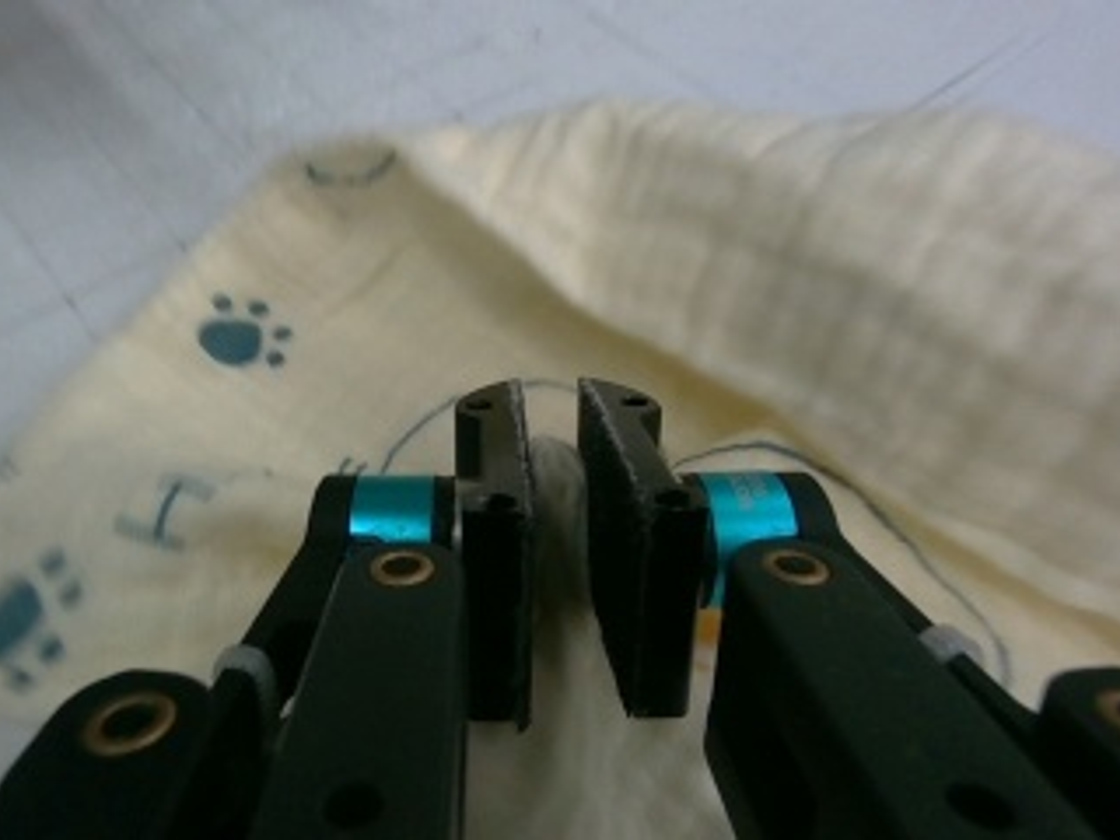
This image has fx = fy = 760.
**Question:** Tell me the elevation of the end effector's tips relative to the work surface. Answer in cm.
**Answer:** 1.6 centimeters

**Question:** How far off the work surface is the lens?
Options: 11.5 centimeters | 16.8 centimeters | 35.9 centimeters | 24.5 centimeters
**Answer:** 11.5 centimeters

